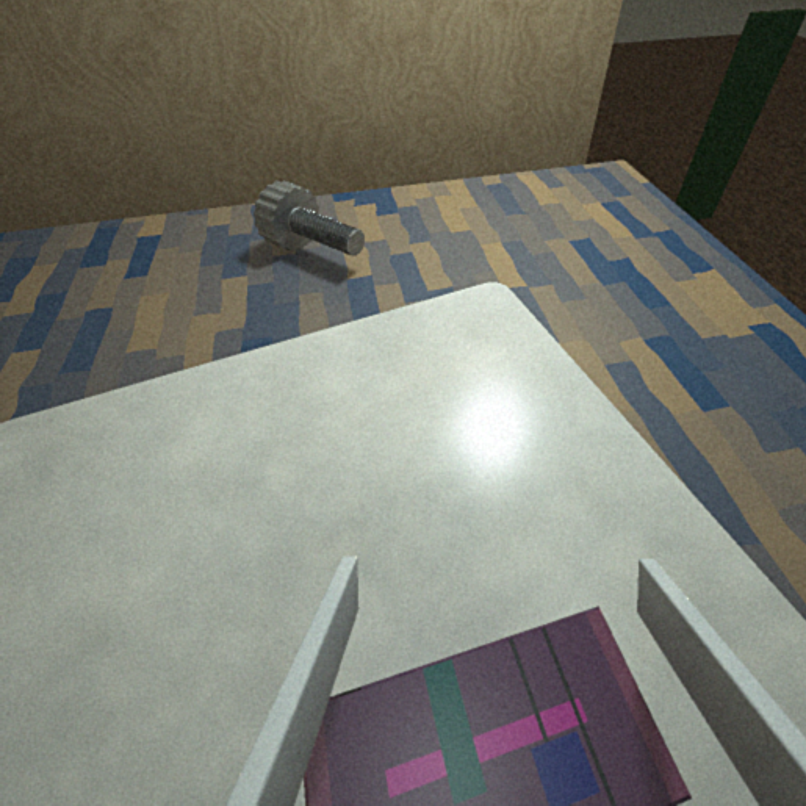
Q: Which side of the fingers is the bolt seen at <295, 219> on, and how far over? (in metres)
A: 0.128 metres left, approximately.
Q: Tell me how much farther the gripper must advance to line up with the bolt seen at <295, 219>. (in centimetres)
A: About 24.5 centimetres, forward only.
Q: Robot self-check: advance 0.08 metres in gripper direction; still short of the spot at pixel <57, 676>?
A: No.
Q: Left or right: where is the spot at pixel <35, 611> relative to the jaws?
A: I'd say left.
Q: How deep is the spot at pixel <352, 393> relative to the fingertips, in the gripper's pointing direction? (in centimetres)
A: Roughly 16.0 centimetres ahead of the tips.
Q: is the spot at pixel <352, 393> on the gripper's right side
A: No.
